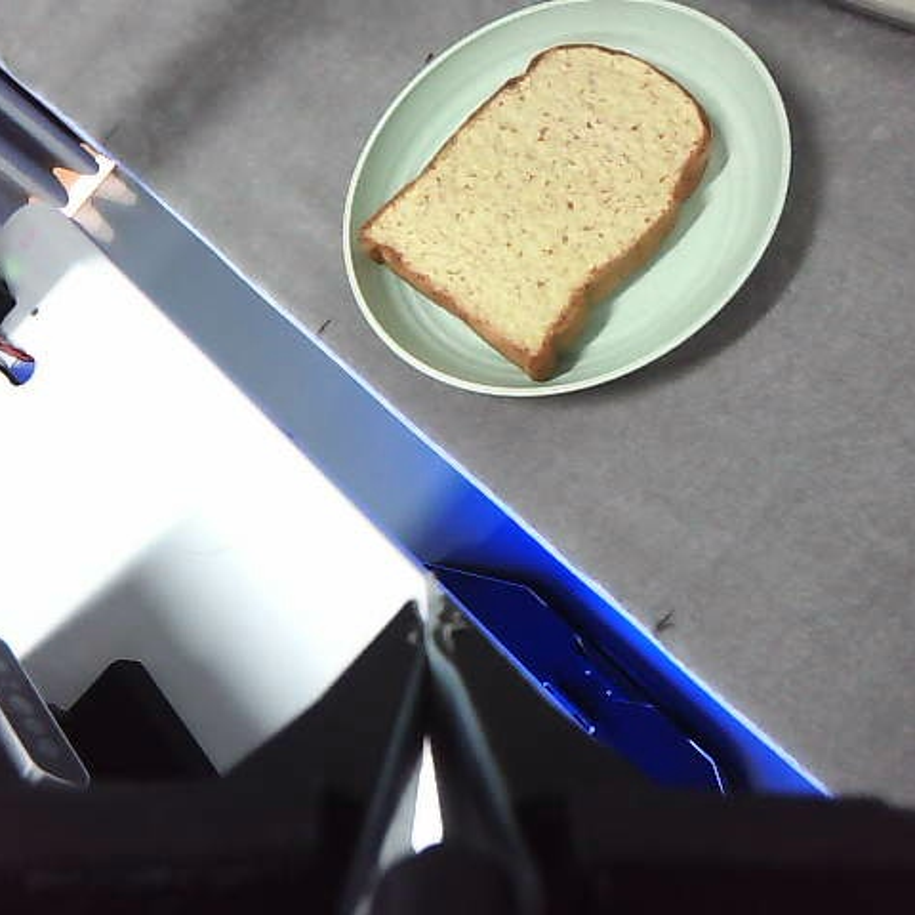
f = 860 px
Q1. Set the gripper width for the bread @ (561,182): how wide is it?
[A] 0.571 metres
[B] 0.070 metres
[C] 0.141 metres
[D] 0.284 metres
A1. C

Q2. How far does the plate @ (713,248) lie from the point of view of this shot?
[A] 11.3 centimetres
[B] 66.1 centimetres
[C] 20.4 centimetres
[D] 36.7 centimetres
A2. D

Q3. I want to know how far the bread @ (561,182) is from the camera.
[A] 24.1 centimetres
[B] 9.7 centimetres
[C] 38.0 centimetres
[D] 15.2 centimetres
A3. C

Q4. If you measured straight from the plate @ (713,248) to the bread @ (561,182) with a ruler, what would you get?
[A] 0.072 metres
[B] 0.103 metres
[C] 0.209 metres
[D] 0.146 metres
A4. A

